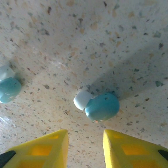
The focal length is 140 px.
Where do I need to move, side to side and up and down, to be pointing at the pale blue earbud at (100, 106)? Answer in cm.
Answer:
right 0.8, then up 2.6
